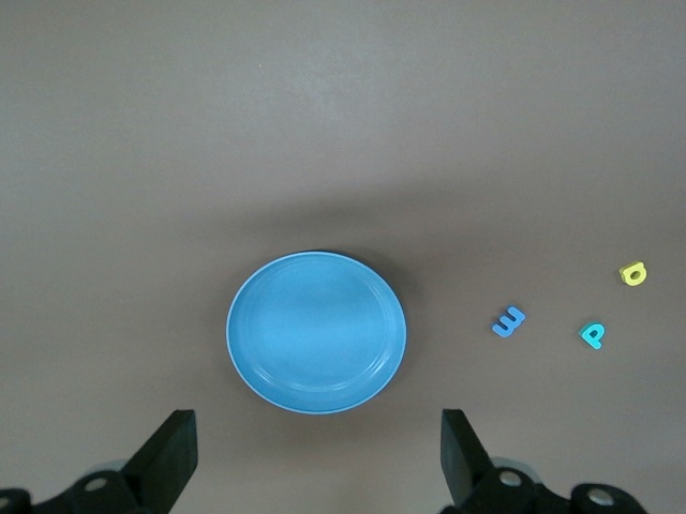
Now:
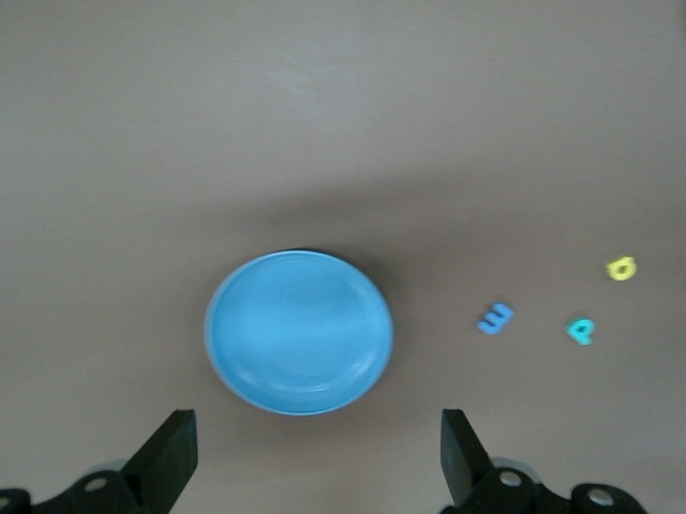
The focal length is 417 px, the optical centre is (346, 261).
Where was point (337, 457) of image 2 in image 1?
[350, 457]
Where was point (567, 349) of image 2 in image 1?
[578, 353]
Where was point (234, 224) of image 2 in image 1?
[255, 226]
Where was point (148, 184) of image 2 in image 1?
[173, 187]
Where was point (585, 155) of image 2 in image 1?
[598, 163]
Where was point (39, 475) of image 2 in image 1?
[59, 470]
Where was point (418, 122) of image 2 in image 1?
[435, 129]
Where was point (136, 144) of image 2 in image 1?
[163, 148]
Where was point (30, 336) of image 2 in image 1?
[55, 333]
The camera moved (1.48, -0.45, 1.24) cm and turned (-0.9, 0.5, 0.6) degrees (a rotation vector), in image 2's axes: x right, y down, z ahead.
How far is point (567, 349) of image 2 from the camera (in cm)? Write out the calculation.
Same point in image 1: (578, 353)
Lens distortion: small
Without the rotation = (578, 353) rotated by (0.9, -0.5, -0.6) degrees = (573, 343)
Disparity in x = 573 − 567 = 6 px, too small to triangulate
Depth ≈ 49.4 cm
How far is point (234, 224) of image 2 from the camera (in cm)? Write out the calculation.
Same point in image 1: (255, 226)
Lens distortion: small
Without the rotation = (255, 226) rotated by (0.9, -0.5, -0.6) degrees = (251, 220)
Disparity in x = 251 − 234 = 17 px
Pixels from centre = 251 − 346 = -95 px
Depth = (focal length × move right − pixels from centre × move ahead) / disparity = (417 × 1.48 − (-95) × 1.24) / 17 = (617.16 − (-117.8)) / 17 = 734.96 / 17 = 43.2 cm
